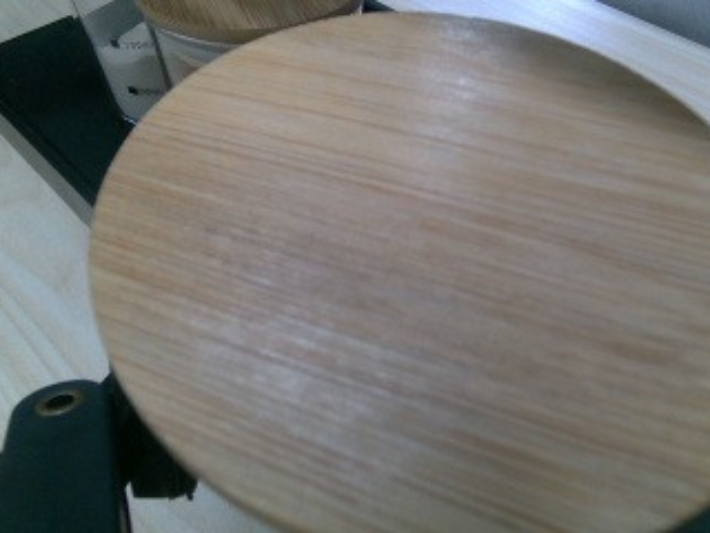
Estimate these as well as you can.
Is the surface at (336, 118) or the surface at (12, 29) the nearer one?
Should be the surface at (336, 118).
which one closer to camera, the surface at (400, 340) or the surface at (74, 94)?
The surface at (400, 340) is the nearer one.
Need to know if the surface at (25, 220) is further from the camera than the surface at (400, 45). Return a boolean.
true
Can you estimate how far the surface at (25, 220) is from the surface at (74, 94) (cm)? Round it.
~7 centimetres
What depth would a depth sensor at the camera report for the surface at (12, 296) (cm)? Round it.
Somewhere near 18 centimetres.
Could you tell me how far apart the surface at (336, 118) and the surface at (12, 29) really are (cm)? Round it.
Best guess: 33 centimetres.
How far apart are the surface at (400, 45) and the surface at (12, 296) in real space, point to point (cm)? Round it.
About 19 centimetres.
